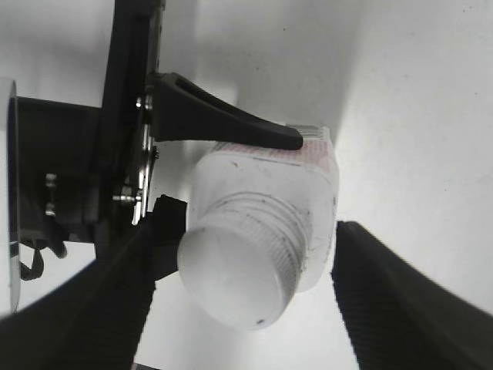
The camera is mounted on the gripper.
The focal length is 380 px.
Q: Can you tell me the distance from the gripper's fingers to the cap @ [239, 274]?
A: About 0.8 centimeters from the cap @ [239, 274].
